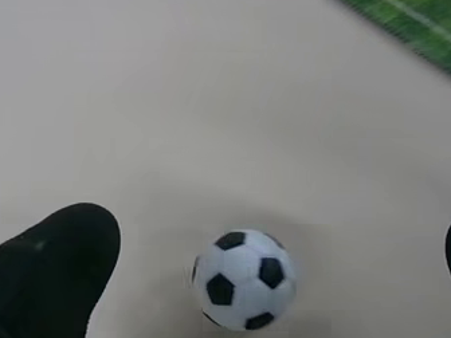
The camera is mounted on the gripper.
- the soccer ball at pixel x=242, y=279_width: 2.1 centimeters
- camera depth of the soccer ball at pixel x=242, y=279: 10.4 centimeters
